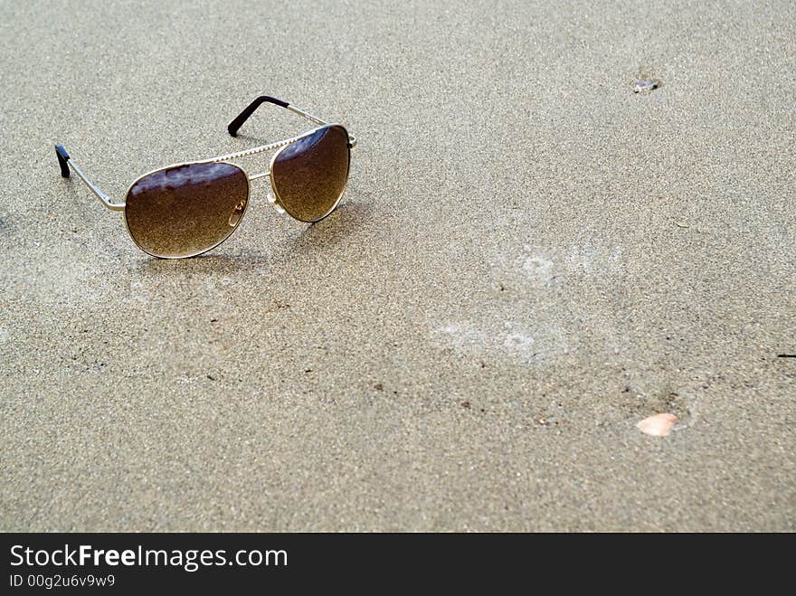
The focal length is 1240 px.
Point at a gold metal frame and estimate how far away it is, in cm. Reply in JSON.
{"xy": [229, 162], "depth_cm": 62.2}
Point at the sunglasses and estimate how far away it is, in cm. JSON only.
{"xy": [226, 188], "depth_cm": 62.1}
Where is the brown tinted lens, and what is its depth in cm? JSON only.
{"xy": [186, 208], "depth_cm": 61.4}
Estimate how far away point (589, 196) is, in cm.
64.8
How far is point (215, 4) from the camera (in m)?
0.86
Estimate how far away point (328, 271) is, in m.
0.60
